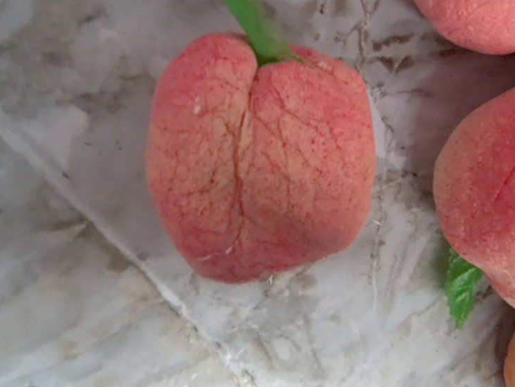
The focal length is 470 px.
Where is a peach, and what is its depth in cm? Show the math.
Location: (262, 148)
Edge pixels: (147, 147), (374, 178)
Apparent size = √((374 − 147)² + (178 − 147)²) = 229 px
Physical size ≈ 5.7 cm
Distance from the camera = focal length × physical size ÷ apparent size = 470 × 5.7 ÷ 229 = 11.7 cm
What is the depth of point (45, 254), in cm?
14.6
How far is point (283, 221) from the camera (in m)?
0.111
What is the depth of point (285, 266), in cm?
12.1
